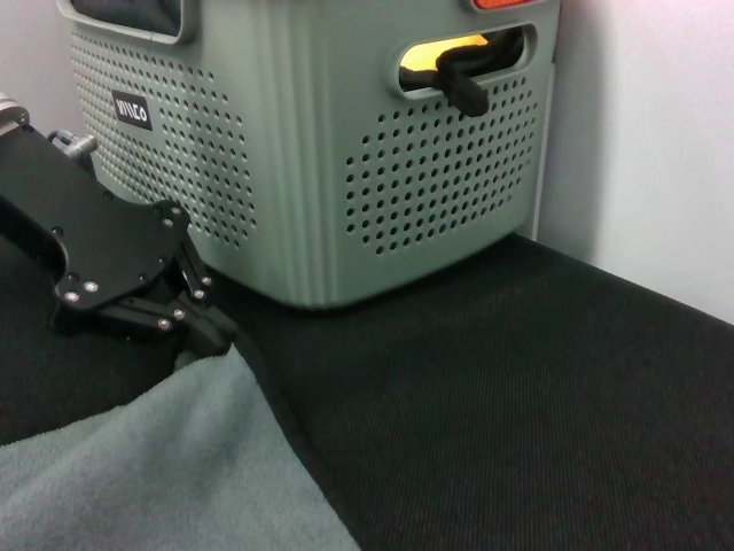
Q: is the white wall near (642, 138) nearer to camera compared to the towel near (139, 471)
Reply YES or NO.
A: NO
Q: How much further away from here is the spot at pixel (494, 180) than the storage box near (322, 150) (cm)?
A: 11
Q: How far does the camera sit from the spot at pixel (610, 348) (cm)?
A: 40
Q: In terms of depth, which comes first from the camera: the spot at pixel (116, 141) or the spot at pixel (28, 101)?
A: spot at pixel (116, 141)
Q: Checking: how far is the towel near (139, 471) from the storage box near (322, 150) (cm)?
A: 18
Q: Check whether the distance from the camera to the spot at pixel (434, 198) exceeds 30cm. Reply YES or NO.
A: YES
